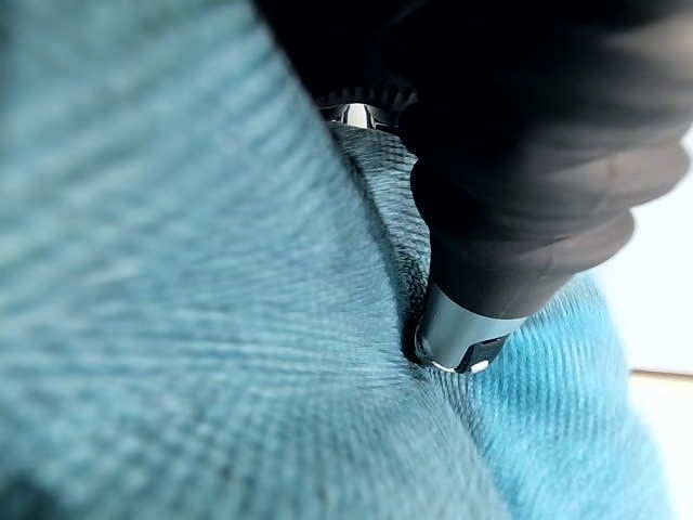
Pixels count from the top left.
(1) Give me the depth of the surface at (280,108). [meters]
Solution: about 0.06 m
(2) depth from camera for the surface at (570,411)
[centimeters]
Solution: about 9 cm
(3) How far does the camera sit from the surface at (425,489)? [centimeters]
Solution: about 7 cm
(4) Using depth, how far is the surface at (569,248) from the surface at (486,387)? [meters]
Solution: about 0.05 m
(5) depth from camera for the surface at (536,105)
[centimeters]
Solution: about 4 cm
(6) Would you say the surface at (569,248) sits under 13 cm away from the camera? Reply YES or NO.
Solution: YES
